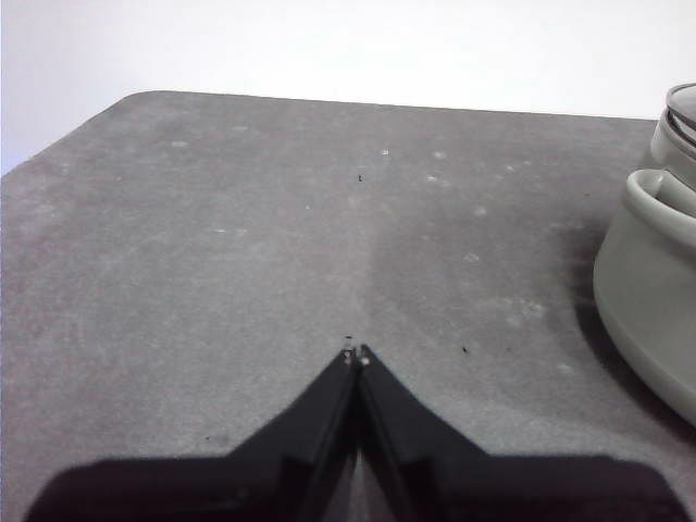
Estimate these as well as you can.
which farther point <372, 427> or point <370, 244>: Point <370, 244>
which farther point <241, 146> or point <423, 412>: Point <241, 146>
which farther point <86, 270> or point <671, 74>: Point <671, 74>
est. distance point <370, 244> to point <671, 74>: 23.5 inches
range to point <638, 67>: 28.1 inches
